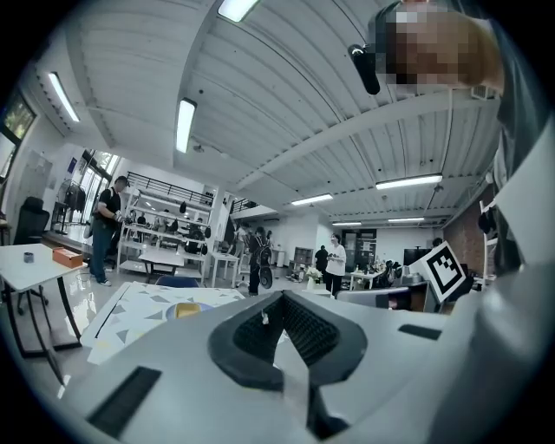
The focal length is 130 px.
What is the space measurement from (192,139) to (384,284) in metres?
5.957

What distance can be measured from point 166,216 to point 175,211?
1108mm

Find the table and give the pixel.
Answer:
[139,308]

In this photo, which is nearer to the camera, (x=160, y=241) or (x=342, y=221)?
(x=160, y=241)

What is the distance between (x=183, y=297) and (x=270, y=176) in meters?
2.722

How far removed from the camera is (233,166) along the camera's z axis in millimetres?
2855

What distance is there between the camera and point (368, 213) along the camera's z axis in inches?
169.36

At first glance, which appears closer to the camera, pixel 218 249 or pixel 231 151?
pixel 231 151

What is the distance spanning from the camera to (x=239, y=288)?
286.8 cm

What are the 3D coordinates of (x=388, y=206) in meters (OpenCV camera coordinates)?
(3.472, -0.604, 3.458)

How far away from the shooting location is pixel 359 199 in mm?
3382

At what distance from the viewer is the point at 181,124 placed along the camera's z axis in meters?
1.218

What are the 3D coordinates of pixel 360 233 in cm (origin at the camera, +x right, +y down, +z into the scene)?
(330.1, 33.1, 490.2)

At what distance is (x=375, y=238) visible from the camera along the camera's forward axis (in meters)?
4.593

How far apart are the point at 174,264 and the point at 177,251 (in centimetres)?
172.9

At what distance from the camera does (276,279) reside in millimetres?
4367

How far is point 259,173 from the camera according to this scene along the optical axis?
2.817 m

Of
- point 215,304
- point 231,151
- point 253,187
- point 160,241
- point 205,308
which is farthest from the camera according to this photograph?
point 253,187
